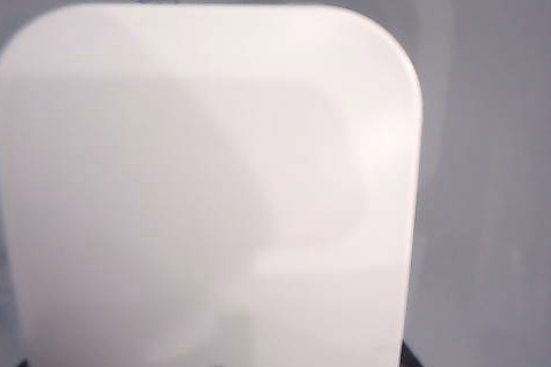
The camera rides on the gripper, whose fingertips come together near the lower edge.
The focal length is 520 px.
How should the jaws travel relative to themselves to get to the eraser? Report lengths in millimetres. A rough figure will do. Left: 2 mm / up: 30 mm / forward: 3 mm
